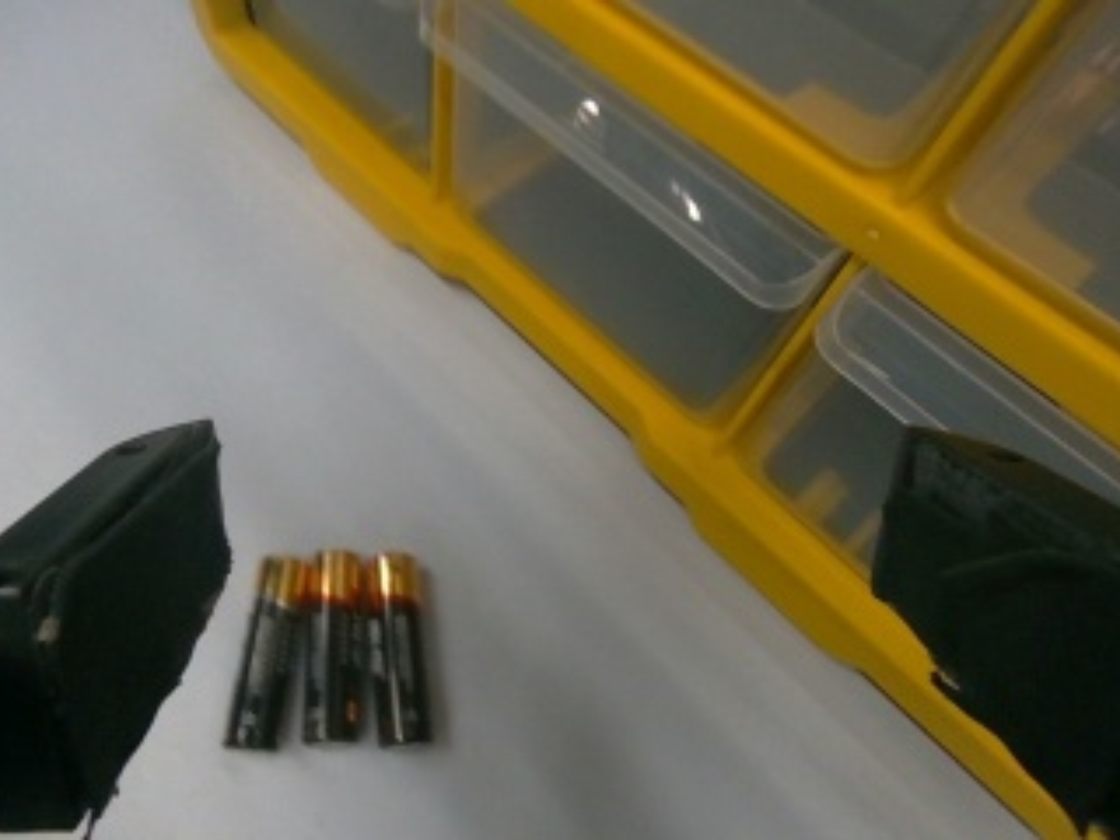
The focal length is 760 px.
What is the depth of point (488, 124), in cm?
21.2
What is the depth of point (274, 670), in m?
0.193
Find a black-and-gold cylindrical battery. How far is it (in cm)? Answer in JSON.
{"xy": [397, 659], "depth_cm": 19.6}
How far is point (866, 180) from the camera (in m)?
0.134
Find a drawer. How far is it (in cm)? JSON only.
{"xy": [890, 376], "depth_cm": 14.3}
